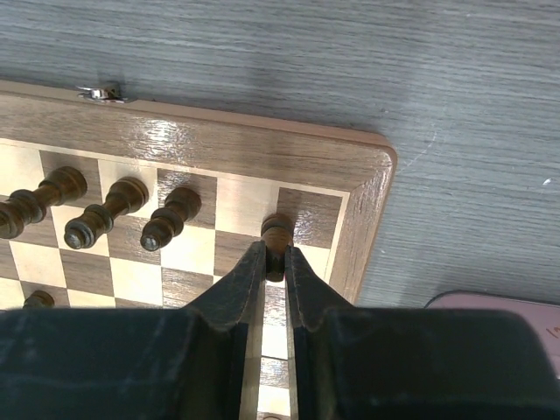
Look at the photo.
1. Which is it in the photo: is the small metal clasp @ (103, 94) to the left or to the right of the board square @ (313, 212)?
left
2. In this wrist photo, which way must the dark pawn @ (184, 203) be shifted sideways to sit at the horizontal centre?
right
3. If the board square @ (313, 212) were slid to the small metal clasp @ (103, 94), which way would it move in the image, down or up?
up
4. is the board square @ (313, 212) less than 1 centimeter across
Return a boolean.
false
